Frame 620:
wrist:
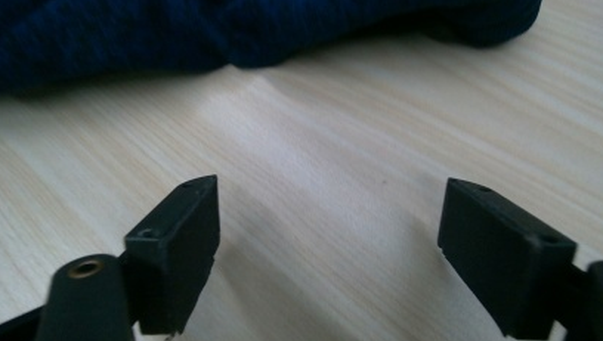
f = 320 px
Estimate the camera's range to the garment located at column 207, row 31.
13.5 centimetres
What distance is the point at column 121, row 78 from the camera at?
14.6 centimetres
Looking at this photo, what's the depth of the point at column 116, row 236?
11.4 centimetres
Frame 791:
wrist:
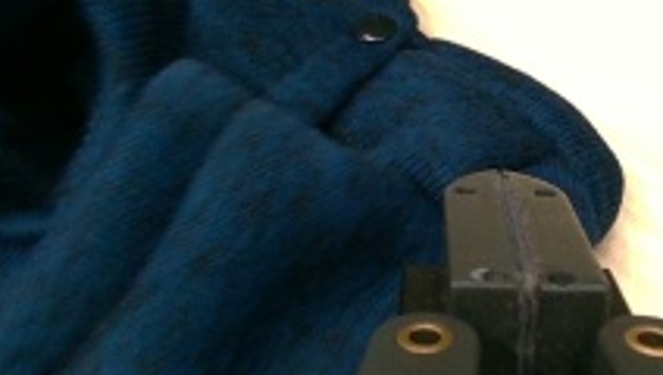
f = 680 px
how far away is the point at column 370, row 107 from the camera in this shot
17.8 centimetres
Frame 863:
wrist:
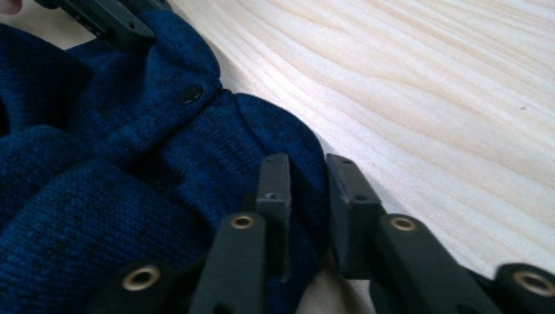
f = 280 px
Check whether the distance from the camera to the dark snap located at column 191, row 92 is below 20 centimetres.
yes
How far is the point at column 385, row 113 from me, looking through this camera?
12.8 centimetres
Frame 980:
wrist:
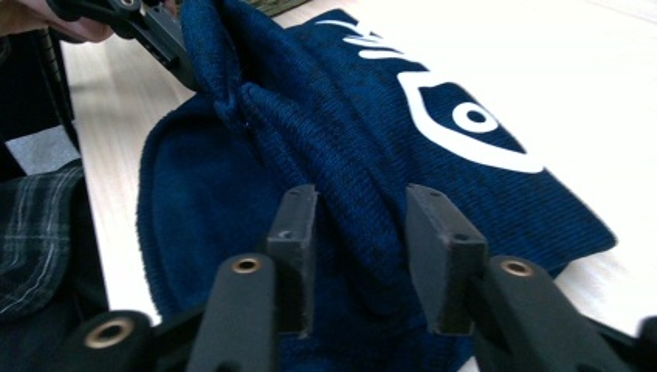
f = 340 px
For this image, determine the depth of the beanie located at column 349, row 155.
12.4 centimetres
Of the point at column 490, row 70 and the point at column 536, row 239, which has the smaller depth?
the point at column 536, row 239
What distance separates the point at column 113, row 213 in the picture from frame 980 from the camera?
21.3 centimetres
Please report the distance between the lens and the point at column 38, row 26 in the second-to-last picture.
20.3 centimetres
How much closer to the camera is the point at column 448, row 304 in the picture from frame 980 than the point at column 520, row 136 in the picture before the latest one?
3.8 centimetres
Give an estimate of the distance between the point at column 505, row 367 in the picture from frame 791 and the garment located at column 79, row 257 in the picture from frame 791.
9.8 centimetres
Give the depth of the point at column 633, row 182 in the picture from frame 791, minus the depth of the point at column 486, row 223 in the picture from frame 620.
9.9 centimetres
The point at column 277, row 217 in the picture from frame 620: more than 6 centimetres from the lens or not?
yes
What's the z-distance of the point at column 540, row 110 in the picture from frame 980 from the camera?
20.4 centimetres
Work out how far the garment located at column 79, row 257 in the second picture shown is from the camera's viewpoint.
14.6 centimetres
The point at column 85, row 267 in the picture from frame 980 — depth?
27.1 centimetres
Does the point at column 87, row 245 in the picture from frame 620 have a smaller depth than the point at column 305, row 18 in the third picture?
yes
